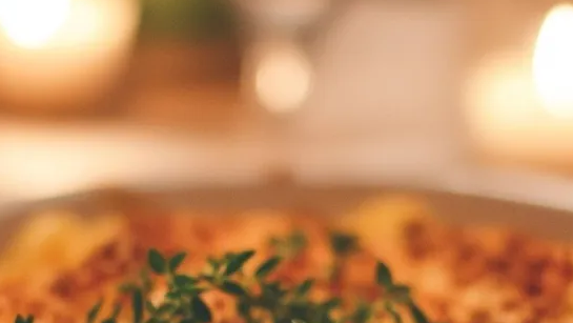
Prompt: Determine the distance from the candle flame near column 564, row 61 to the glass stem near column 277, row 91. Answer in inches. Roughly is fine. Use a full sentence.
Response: The candle flame near column 564, row 61 and the glass stem near column 277, row 91 are 3 in apart.

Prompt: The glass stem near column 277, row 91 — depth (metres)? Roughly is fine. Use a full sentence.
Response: The glass stem near column 277, row 91 has a depth from the camera of 0.56 m.

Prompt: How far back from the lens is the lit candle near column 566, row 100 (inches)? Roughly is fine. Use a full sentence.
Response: Along the camera's viewing axis, the lit candle near column 566, row 100 is 22 in out.

